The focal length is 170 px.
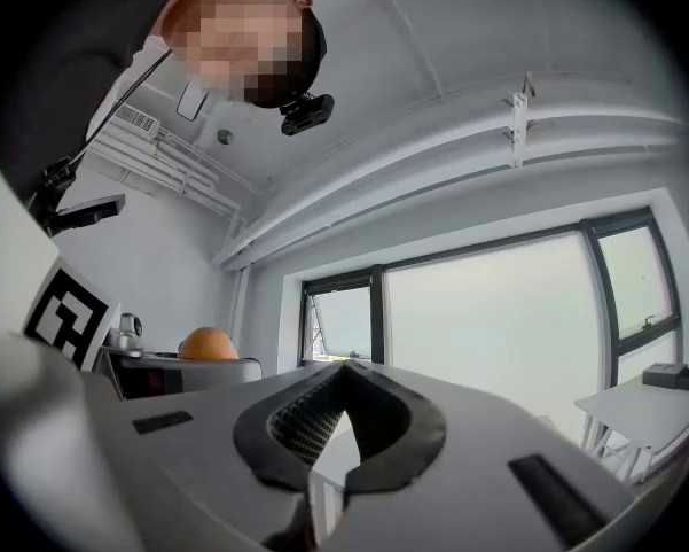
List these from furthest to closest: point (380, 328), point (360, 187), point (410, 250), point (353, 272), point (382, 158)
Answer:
point (353, 272) > point (380, 328) > point (410, 250) > point (360, 187) > point (382, 158)

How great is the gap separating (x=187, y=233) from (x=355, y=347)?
2.477 m

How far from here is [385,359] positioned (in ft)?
3.895

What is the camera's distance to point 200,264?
6.082 ft

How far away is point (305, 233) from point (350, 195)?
1.580 feet

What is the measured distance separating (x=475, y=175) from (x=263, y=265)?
2.214m

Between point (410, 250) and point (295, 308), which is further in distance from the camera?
point (295, 308)

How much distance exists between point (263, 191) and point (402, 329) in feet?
8.590

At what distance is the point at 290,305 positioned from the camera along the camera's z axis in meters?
1.702

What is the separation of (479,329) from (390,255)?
80.0 centimetres

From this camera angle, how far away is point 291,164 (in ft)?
6.291

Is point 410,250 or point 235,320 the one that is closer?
point 410,250

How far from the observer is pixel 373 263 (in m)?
1.377

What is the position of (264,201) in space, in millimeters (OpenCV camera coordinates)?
(-1150, -1069, 2242)

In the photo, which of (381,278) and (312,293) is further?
(312,293)

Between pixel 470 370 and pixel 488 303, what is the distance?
45.4cm

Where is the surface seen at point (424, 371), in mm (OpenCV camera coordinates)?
(568, 675, 1080)

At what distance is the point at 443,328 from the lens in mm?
1087

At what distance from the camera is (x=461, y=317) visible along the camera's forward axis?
3.395 ft

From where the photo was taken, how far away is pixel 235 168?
1.878 metres

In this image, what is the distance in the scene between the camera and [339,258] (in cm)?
132.5

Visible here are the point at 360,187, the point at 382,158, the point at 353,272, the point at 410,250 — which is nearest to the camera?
the point at 382,158

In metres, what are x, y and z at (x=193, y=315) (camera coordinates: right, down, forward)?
(-1.849, 0.481, 1.700)
